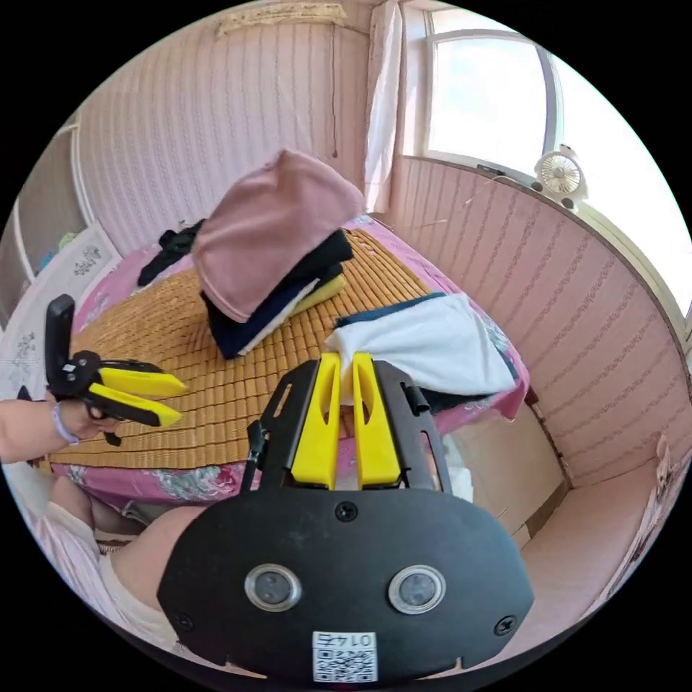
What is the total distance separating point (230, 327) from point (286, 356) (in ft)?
0.41

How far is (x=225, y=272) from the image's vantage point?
0.942ft

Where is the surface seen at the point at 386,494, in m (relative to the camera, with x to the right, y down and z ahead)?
(0.011, 0.039, 0.047)

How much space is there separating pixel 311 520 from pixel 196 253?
454 millimetres

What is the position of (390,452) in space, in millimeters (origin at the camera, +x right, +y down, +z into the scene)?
(15, 34, 64)

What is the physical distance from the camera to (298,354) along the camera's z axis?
1.282ft

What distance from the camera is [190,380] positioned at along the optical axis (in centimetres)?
38.7

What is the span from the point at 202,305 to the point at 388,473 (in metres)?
0.69

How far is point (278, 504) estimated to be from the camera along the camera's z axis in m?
0.04

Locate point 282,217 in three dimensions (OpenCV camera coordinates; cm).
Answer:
(-9.8, -20.5, 25.7)

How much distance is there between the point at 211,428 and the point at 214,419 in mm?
19

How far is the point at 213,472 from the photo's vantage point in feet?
0.96

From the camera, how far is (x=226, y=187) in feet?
3.62

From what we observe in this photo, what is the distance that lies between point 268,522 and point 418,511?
4.0 cm

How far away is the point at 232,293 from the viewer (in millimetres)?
302

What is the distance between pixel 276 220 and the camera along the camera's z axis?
0.844 feet

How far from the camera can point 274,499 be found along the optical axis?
0.04m
